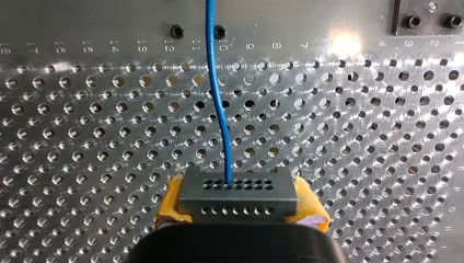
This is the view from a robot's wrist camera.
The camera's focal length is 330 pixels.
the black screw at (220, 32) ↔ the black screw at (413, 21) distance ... 141 millimeters.
